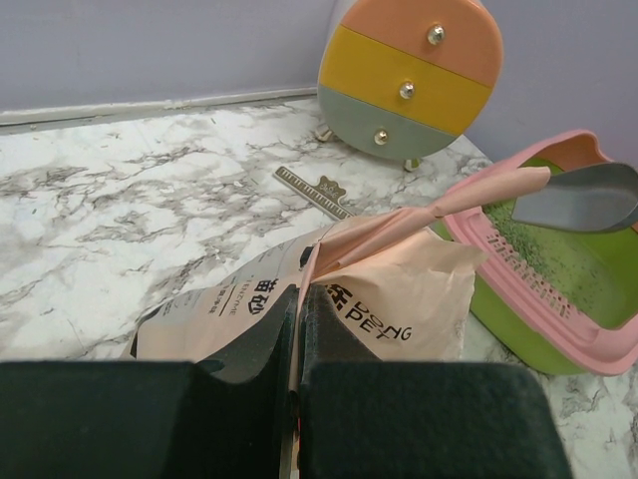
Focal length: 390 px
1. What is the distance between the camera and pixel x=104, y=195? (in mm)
421 millimetres
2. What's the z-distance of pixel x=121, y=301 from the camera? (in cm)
35.9 centimetres
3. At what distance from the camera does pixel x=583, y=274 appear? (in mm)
625 millimetres
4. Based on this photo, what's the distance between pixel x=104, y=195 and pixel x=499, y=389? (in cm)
46.8 centimetres
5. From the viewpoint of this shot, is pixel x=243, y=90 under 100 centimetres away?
yes
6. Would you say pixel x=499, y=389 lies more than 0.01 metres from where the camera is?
yes
